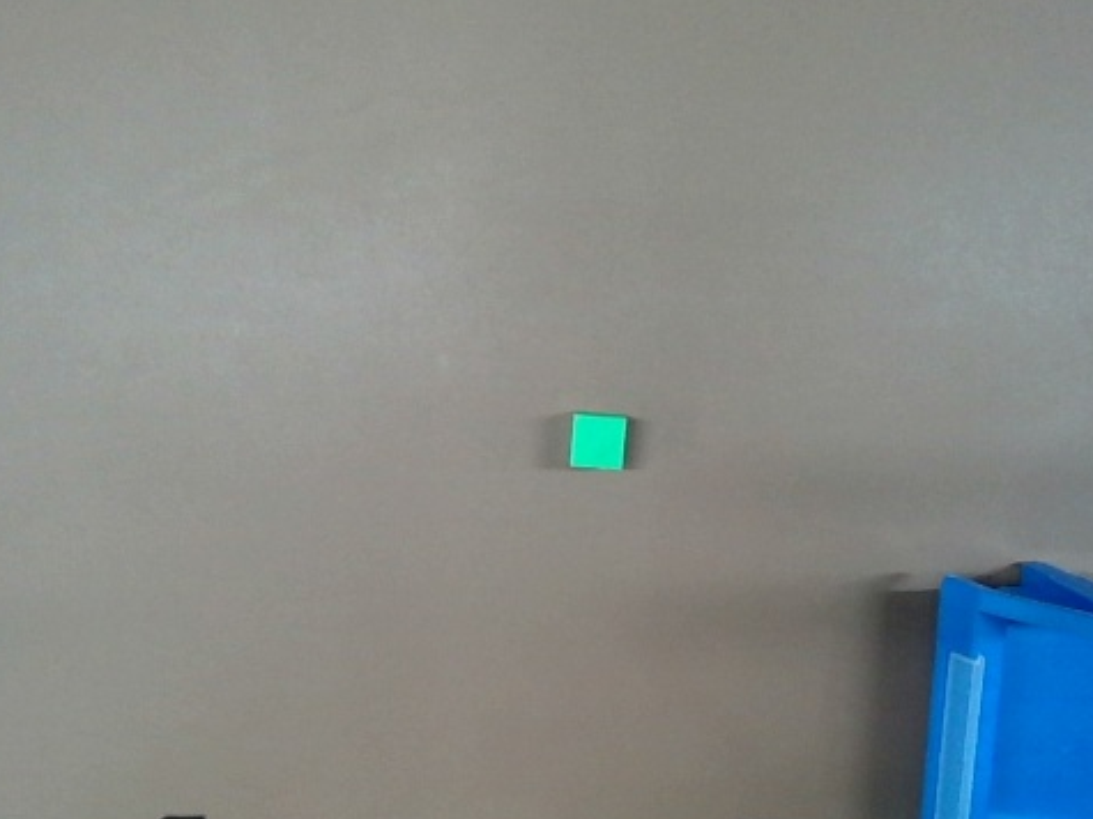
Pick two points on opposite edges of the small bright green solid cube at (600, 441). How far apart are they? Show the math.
Physical size ≈ 3.8 cm
Edges: (570, 440), (628, 443)
Size in pixels = √((628 − 570)² + (443 − 440)²) = 58 px
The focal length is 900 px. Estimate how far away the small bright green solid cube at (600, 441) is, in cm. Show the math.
Distance = focal length × physical size ÷ size in pixels = 900 × 3.8 ÷ 58 = 59.0 cm
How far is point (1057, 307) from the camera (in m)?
0.59
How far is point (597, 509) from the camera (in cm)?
63.7
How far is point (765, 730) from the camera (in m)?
0.66
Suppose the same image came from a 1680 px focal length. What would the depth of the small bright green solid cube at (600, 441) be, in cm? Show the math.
Distance = focal length × physical size ÷ size in pixels = 1680 × 3.8 ÷ 58 = 110.1 cm
